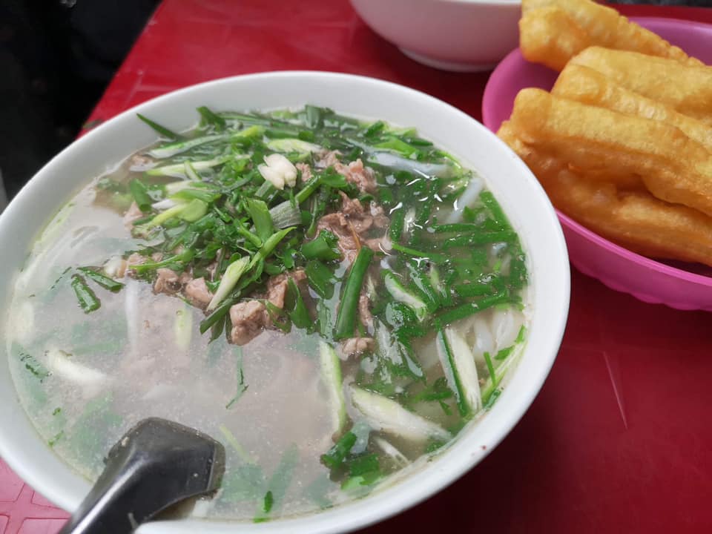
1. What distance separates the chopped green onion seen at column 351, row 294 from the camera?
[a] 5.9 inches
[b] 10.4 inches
[b] 10.4 inches
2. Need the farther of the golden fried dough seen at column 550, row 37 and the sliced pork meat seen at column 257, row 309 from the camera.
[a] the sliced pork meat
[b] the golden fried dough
[b] the golden fried dough
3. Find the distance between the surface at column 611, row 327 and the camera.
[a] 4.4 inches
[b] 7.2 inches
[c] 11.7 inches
[c] 11.7 inches
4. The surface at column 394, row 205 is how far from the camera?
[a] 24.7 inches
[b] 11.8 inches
[b] 11.8 inches
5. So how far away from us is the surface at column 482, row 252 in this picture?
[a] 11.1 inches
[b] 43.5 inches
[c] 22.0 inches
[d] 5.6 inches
[a] 11.1 inches
